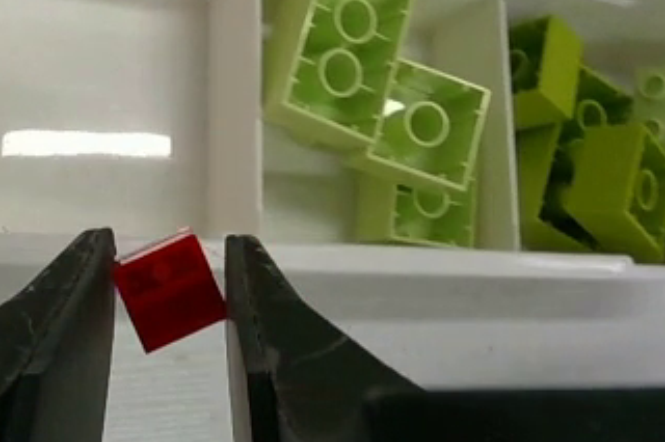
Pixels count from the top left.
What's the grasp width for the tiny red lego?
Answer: 16 mm
